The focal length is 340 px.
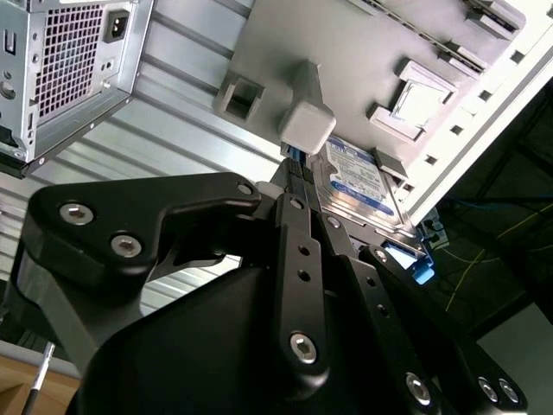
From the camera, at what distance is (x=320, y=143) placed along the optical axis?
0.714 feet

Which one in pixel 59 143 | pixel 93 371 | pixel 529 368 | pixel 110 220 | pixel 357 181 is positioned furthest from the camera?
pixel 529 368

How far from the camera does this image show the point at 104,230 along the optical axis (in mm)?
71

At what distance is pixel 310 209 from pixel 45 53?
20.1 centimetres

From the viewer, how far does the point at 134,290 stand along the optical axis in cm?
7.1

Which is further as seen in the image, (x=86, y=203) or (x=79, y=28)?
(x=79, y=28)

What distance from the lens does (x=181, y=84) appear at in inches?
13.58

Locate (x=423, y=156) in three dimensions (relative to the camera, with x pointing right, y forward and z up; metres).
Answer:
(0.163, 0.374, 0.055)

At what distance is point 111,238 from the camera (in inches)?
2.79

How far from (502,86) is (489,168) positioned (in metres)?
1.05

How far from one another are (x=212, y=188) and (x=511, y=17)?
302 mm

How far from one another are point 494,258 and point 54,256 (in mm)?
1712

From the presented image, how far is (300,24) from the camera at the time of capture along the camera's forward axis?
0.30 metres

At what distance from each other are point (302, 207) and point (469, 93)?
291 mm

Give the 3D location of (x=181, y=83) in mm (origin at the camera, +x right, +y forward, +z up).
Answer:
(-96, 344, 124)

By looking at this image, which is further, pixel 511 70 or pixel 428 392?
pixel 511 70

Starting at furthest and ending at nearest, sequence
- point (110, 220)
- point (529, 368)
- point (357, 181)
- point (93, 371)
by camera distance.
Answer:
point (529, 368) > point (357, 181) > point (110, 220) > point (93, 371)

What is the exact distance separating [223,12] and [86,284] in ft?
1.00

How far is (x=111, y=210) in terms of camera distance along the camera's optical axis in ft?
0.25

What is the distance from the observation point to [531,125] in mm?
1129

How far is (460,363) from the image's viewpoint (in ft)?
0.28

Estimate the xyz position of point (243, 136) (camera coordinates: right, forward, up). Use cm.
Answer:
(-3.5, 37.2, 7.6)

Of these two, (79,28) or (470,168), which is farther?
(470,168)
